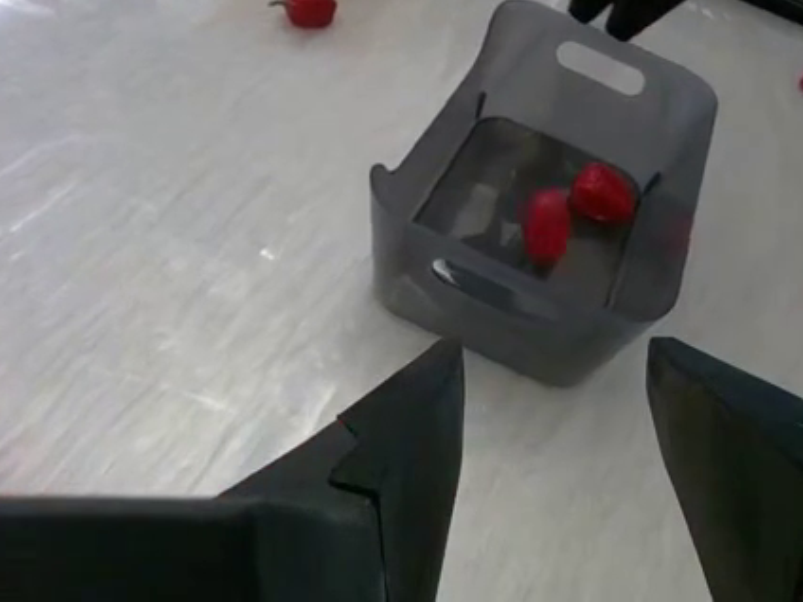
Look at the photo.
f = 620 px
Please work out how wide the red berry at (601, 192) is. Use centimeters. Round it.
Approximately 4 cm

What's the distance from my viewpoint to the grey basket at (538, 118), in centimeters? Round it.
Approximately 41 cm

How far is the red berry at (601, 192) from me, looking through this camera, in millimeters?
Approximately 362 mm

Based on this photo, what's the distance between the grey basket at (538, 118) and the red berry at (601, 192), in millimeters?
Approximately 78 mm

